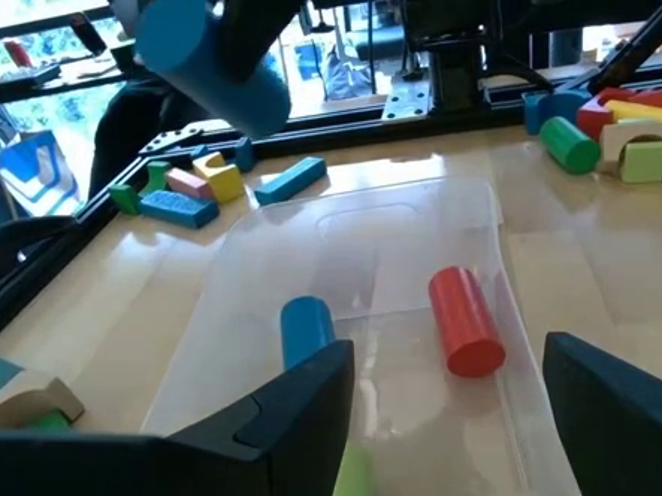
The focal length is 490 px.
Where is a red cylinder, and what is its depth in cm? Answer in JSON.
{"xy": [463, 317], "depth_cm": 24.6}
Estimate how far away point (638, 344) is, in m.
0.254
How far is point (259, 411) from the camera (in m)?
0.067
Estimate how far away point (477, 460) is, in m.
0.217
